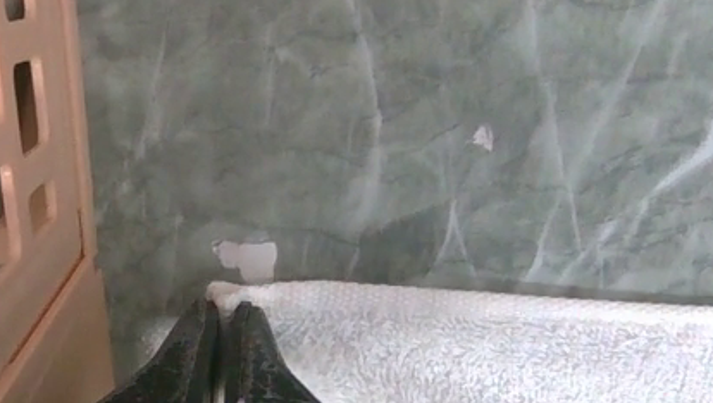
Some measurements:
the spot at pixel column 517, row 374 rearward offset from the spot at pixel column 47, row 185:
41 millimetres
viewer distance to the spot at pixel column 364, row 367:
161 millimetres
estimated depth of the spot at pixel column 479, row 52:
149 millimetres
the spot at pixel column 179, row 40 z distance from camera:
141 millimetres
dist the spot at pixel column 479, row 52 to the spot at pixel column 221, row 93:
51 millimetres
